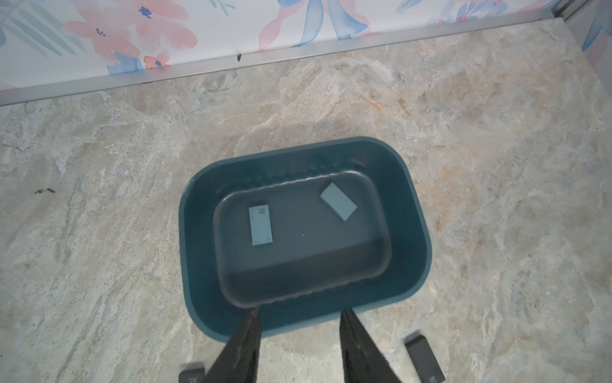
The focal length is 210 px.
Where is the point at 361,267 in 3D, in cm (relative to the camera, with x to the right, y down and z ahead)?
(7.4, 8.6, 26.9)

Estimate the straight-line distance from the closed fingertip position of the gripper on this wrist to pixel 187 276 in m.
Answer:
0.147

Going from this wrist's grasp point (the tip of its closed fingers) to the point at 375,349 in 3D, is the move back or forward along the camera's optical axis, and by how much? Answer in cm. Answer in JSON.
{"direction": "back", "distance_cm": 2.6}

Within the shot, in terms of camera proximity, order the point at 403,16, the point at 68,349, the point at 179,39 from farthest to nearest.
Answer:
1. the point at 403,16
2. the point at 179,39
3. the point at 68,349

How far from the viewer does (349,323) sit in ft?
0.267

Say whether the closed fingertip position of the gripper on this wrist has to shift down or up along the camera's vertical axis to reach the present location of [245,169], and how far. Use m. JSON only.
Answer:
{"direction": "up", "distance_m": 0.076}

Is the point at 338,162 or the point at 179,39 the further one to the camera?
the point at 179,39

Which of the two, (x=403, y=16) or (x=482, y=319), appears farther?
(x=403, y=16)

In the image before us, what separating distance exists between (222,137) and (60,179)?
206mm

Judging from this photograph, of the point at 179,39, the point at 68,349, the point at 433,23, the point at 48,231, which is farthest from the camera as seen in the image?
the point at 433,23

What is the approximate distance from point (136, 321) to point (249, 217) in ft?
0.538

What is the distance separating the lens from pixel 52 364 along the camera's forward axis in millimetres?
229

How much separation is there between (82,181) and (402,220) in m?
0.403

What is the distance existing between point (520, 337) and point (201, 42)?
22.64 inches

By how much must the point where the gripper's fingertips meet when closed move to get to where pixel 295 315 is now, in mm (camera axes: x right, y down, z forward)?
(-7, 61, 116)

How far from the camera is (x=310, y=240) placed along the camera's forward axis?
27.2 cm

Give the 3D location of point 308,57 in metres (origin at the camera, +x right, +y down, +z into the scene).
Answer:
(0.010, -0.208, 0.347)

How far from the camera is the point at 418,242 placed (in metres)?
0.230

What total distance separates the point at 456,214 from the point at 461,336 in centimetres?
14.3

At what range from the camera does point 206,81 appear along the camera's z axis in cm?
32.0

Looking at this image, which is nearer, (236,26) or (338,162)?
(338,162)

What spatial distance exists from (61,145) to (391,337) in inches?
18.88

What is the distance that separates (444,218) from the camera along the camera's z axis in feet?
0.973

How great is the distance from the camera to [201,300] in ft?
0.678

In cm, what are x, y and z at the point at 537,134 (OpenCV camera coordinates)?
(37.4, -9.0, 34.0)

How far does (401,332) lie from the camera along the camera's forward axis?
0.260 m

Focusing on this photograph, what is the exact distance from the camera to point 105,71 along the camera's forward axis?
1.063 feet
